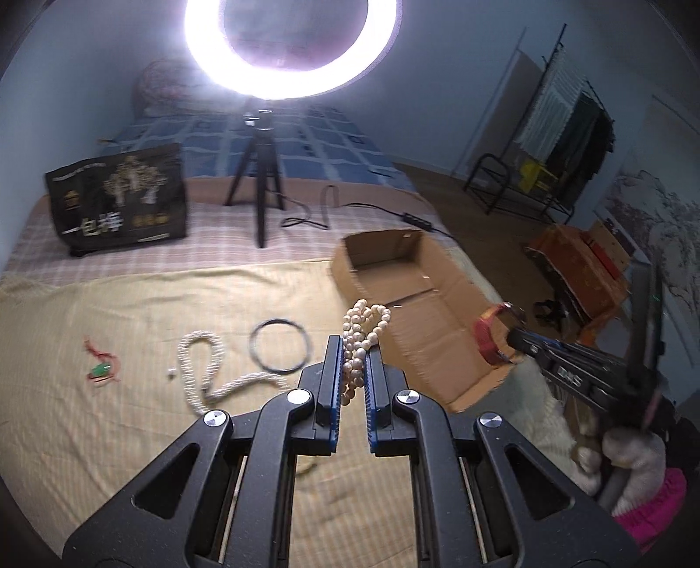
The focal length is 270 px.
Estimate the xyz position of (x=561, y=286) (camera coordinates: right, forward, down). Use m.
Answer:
(1.295, 1.284, 0.071)

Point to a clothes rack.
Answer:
(564, 122)

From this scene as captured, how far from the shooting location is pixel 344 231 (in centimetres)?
47.6

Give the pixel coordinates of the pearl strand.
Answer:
(361, 336)

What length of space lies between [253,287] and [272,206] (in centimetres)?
20.2

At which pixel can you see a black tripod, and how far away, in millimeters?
(262,174), 355 millimeters

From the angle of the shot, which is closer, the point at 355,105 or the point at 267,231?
the point at 267,231

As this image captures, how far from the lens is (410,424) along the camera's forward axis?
7.2 centimetres

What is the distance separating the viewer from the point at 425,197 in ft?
5.204

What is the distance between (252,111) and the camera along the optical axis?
0.300 m

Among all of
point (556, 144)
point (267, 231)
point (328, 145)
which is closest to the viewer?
point (267, 231)

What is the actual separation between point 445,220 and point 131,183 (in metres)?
1.453

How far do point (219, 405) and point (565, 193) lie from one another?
9.262 feet

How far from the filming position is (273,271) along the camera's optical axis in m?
0.357

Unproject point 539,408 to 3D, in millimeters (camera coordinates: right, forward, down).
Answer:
(303, 315, 214)

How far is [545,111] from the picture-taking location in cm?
126.6

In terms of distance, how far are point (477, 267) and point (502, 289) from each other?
0.164m

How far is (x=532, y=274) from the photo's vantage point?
4.411 feet

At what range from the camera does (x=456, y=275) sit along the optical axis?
1.289 ft

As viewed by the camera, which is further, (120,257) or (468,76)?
(468,76)

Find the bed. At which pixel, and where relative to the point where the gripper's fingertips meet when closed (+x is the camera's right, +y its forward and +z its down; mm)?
[131, 306], offset (-270, 118, 3)

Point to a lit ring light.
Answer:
(290,43)
